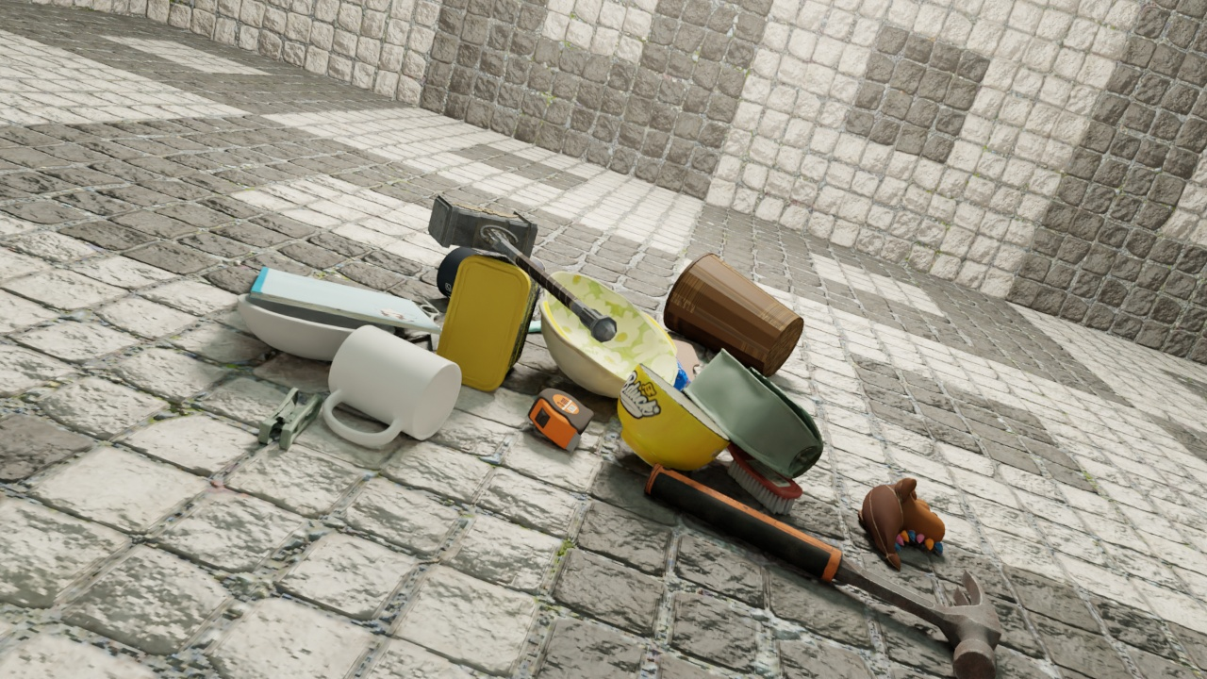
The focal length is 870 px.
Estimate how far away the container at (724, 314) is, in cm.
126.2
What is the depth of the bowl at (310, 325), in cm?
84.7
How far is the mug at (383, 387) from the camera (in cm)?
76.0
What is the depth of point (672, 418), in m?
0.812
